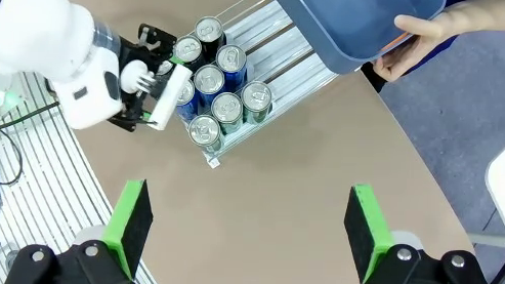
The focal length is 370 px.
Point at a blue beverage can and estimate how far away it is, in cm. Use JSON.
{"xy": [209, 79], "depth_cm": 61.9}
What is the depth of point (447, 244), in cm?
66.5
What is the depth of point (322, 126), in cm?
73.7
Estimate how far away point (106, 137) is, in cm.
73.9
